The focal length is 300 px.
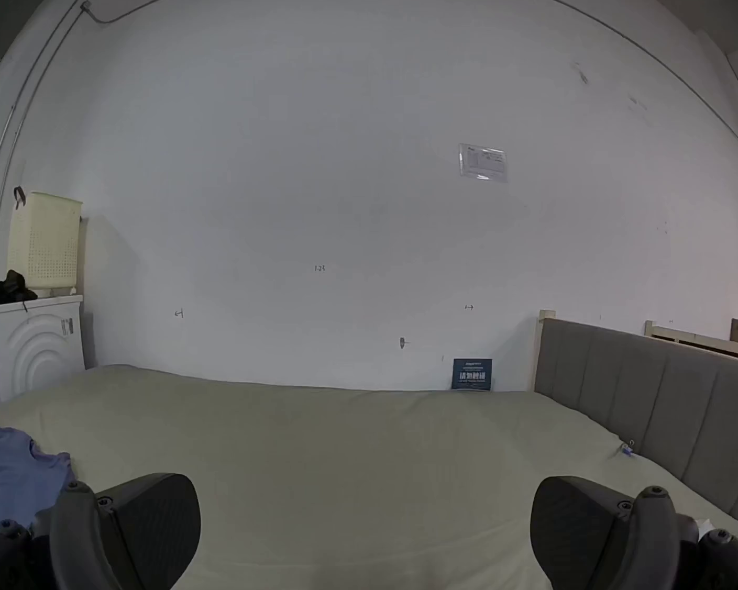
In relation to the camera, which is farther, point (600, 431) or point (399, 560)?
point (600, 431)

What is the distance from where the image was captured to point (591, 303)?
1.197 metres

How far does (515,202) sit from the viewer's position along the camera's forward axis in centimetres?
118.4

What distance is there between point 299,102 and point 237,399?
1247 mm

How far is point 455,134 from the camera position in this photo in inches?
46.18

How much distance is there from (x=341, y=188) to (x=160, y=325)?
1.008 m

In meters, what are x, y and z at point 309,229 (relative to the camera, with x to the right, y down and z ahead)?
(-0.236, -0.266, 1.161)

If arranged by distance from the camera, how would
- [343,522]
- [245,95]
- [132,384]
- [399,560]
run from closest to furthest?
[399,560] < [343,522] < [132,384] < [245,95]

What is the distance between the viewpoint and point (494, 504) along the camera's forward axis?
41.5 centimetres

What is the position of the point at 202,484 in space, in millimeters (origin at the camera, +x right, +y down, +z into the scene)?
(-319, 349, 427)

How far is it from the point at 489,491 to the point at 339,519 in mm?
291

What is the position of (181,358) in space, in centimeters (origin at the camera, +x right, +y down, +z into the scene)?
(-84.6, 26.3, 114.8)

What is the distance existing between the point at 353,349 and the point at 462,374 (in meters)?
0.466

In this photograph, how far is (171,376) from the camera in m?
1.072

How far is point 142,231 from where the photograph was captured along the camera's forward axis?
3.732 ft

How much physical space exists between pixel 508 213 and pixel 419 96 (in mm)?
665

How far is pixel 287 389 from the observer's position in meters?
1.061

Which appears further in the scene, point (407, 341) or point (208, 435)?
point (407, 341)

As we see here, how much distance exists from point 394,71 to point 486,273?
1.032m

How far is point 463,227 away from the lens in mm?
1179

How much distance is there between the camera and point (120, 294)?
1.138 m

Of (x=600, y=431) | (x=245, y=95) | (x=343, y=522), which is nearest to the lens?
(x=343, y=522)
